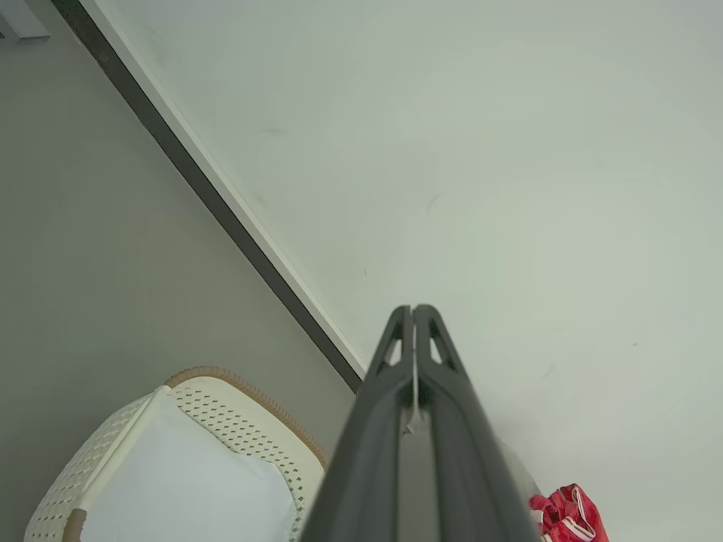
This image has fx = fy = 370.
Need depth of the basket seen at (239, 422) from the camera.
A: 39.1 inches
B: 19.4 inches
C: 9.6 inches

B

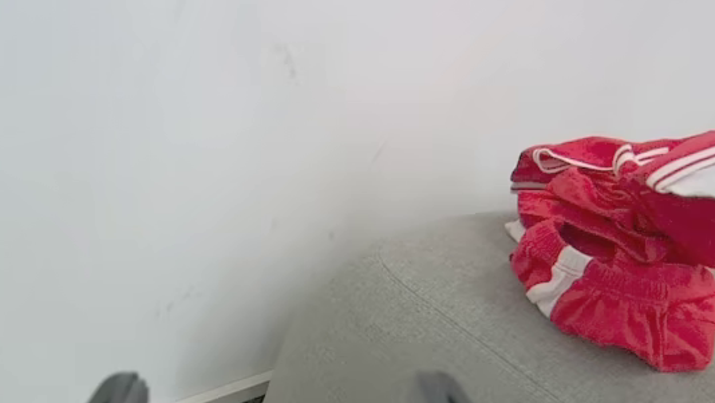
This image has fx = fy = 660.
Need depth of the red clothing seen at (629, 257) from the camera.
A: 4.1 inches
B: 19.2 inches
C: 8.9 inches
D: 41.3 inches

B

